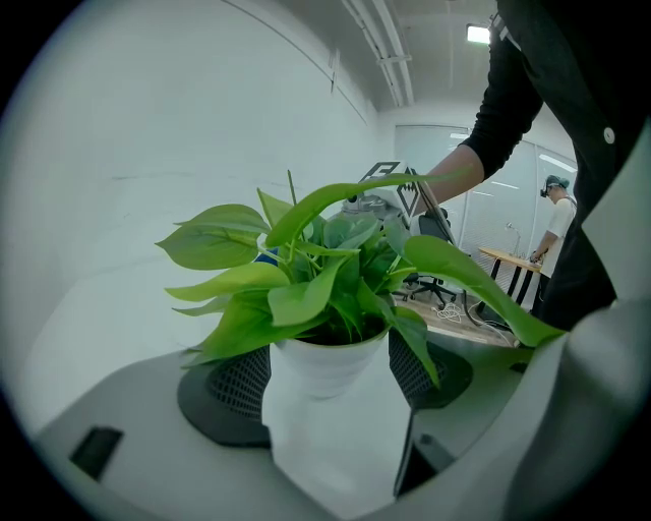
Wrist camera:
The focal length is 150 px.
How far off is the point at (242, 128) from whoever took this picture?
The image puts the point at (242, 128) at a depth of 1.8 ft.
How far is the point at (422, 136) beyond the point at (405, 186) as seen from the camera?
The distance from the camera to the point at (422, 136) exceeds that to the point at (405, 186) by 4.6 ft.
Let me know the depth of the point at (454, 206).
Along the camera's viewing axis, the point at (454, 206) is 5.5 ft out.
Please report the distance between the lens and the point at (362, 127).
The range from the camera to the point at (362, 127) is 4.8 ft.
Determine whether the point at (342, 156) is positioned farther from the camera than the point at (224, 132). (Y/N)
Y
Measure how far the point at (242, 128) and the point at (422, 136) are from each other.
The real-world distance between the point at (242, 128) and the point at (422, 136) is approximately 7.6 ft.
